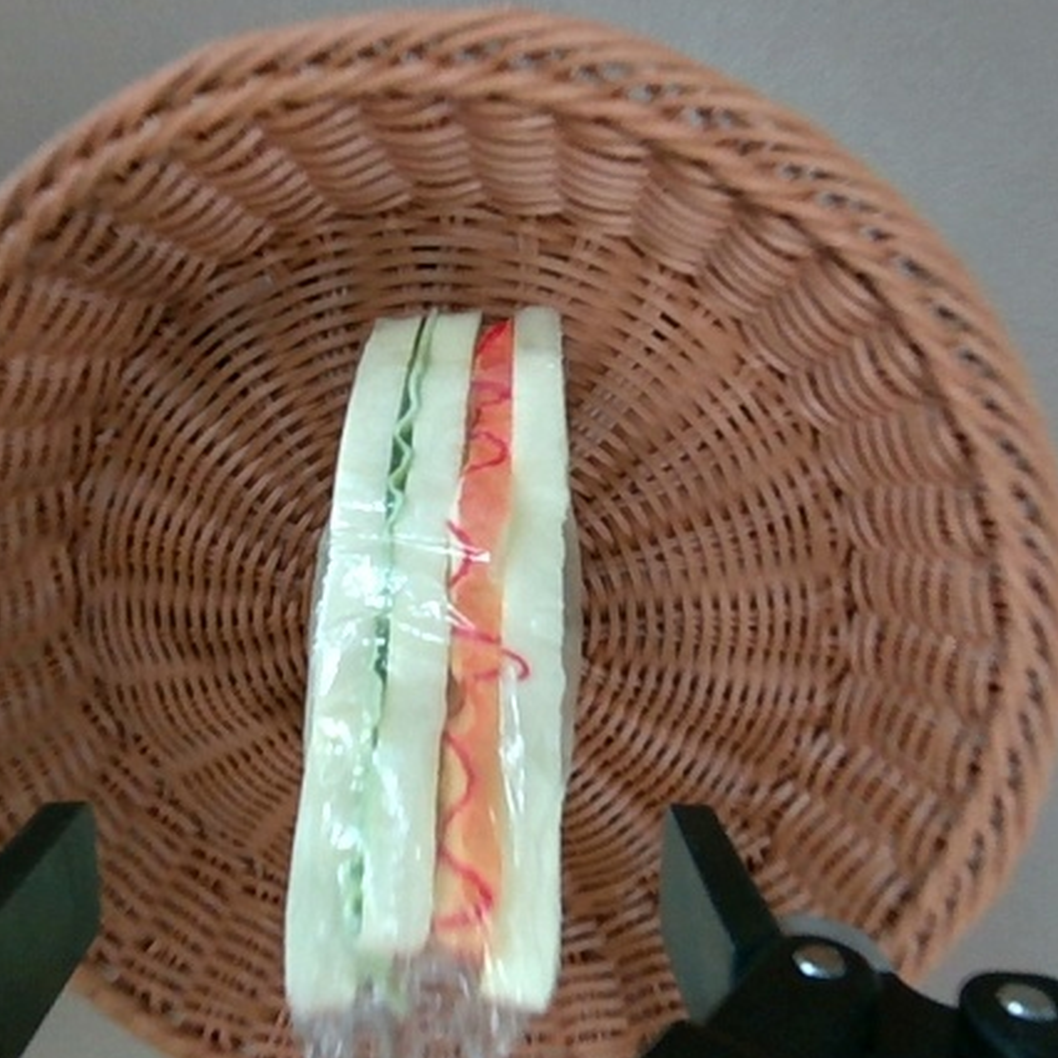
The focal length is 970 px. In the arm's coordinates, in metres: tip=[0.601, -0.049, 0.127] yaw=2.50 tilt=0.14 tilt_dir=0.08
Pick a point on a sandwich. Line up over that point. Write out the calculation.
Sandwich: pixel (430, 694)
Going straight down, the gripper lands at: (399, 778)
Error right in the picture ≈ 0.005 m
Error up in the picture ≈ 0.012 m
Picture right, in the arm's axes = (cos(yaw), sin(yaw)) = (cos(2.50), sin(2.50)) = (-0.801, 0.598)
Picture up, in the arm's axes = (-sin(yaw), cos(yaw)) = (-0.598, -0.801)
Move = error right * picture right + error up * picture up = 0.005 * (-0.801, 0.598) + 0.012 * (-0.598, -0.801) = (-0.011, -0.007) m
Target = tip + move = (0.601, -0.049) + (-0.011, -0.007) = (0.590, -0.056) m
Length of the move = sqrt((-0.011)^2 + (-0.007)^2) = 0.013 m
Lined up to begin with (within 0.02 m)? 0.013 < 0.02, so yes
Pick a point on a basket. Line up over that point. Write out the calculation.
Basket: pixel (105, 525)
Going straight down, the gripper lands at: (399, 778)
Error right in the picture ≈ -0.102 m
Error up in the picture ≈ 0.019 m
Picture right, in the arm's axes = (cos(yaw), sin(yaw)) = (cos(2.50), sin(2.50)) = (-0.801, 0.598)
Picture up, in the arm's axes = (-sin(yaw), cos(yaw)) = (-0.598, -0.801)
Move = error right * picture right + error up * picture up = -0.102 * (-0.801, 0.598) + 0.019 * (-0.598, -0.801) = (0.070, -0.076) m
Target = tip + move = (0.601, -0.049) + (0.070, -0.076) = (0.671, -0.125) m
Length of the move = sqrt(0.070^2 + (-0.076)^2) = 0.103 m
Lined up to begin with (within 0.02 m)? 0.103 >= 0.02, so no
